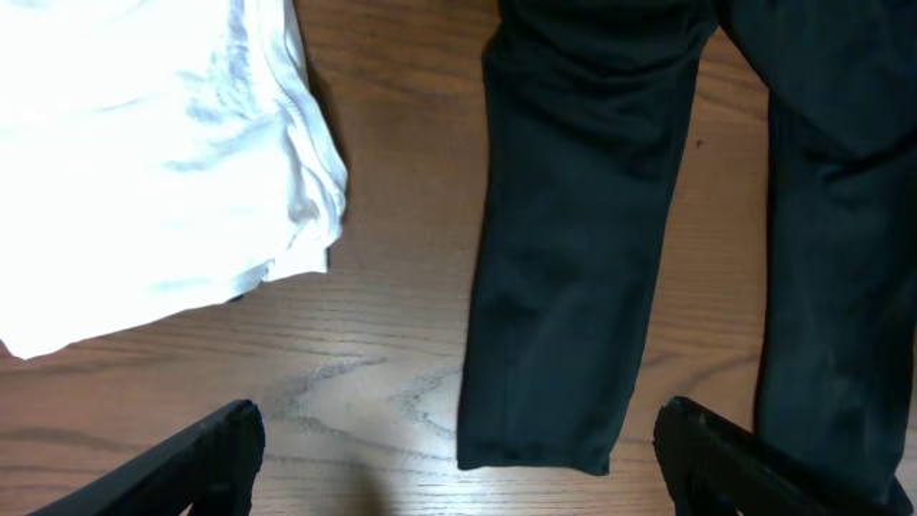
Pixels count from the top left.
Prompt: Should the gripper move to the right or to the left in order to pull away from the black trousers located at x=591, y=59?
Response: left

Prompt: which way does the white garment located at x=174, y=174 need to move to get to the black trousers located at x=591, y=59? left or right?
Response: right

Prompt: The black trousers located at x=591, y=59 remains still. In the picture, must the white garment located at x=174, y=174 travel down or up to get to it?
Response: up

